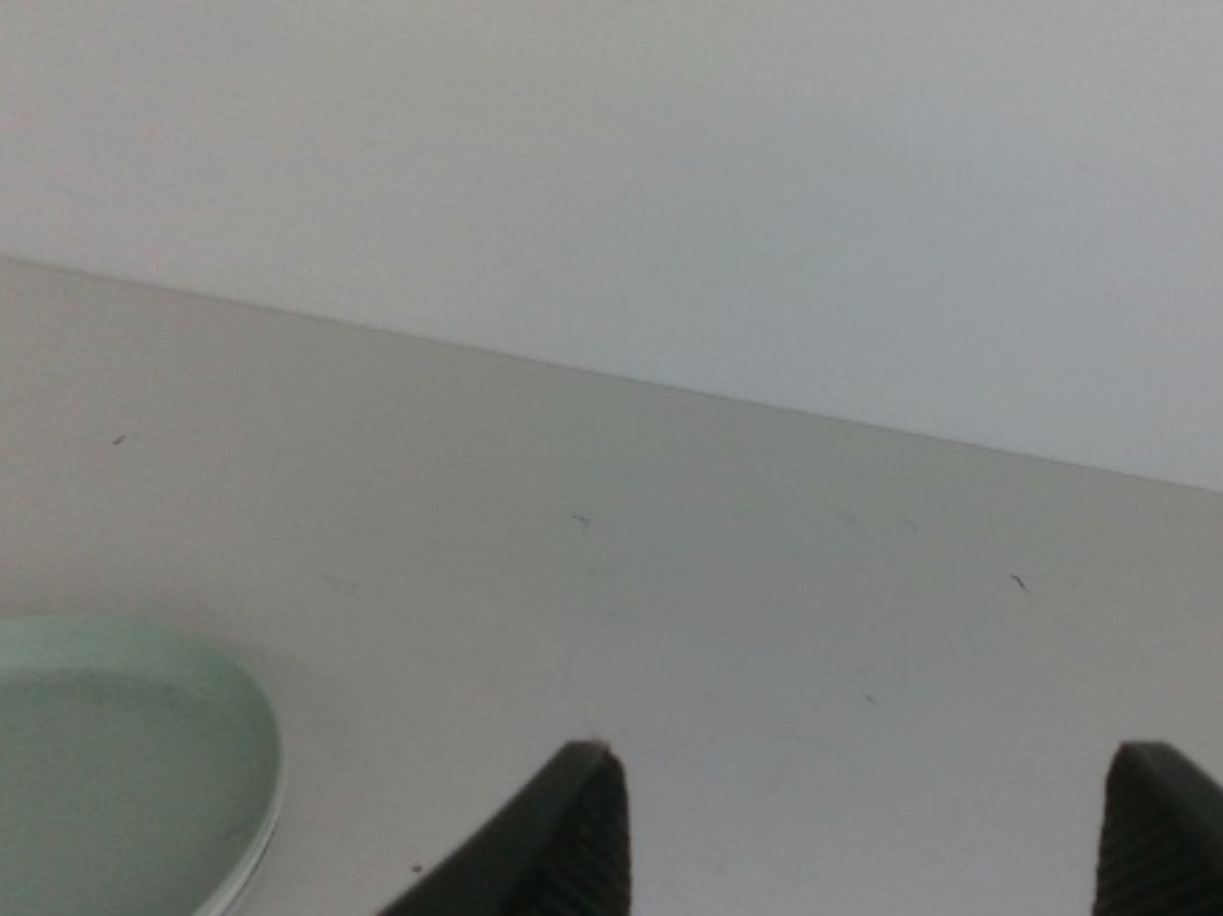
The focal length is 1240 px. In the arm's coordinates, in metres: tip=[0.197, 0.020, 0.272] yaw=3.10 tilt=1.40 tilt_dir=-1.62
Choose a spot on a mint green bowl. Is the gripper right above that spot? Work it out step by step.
Mint green bowl: at (105, 728)
Going straight down, the gripper lands: below the image
Offset right in the image ~ -0.245 m
Offset up in the image ~ 0.255 m
Image right, in the arm's axes = (cos(yaw), sin(yaw)) = (cos(3.10), sin(3.10)) = (-0.999, 0.042)
Image up, in the arm's axes = (-sin(yaw), cos(yaw)) = (-0.042, -0.999)
Move = offset right * image right + offset up * image up = -0.245 * (-0.999, 0.042) + 0.255 * (-0.042, -0.999) = (0.234, -0.265) m
Target = tip + move = (0.197, 0.020) + (0.234, -0.265) = (0.431, -0.245) m
Length of the move = sqrt(0.234**2 + (-0.265)**2) = 0.354 m
Lined up (within 0.02 m)? 0.354 >= 0.02, so no
